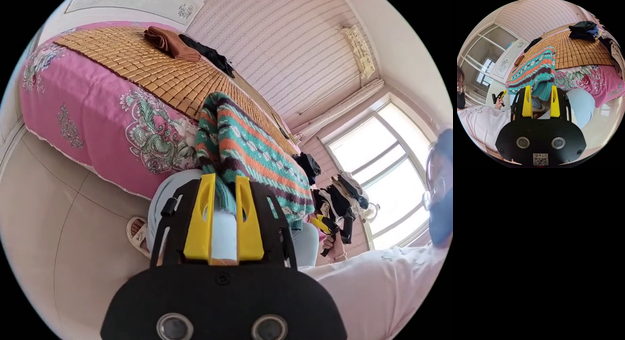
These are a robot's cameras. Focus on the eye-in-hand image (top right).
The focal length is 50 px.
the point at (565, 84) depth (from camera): 8.0 in
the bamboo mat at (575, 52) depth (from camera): 7.6 in
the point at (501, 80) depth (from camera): 42.1 in
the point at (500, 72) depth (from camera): 40.6 in
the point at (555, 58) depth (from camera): 10.8 in
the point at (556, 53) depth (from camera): 11.3 in
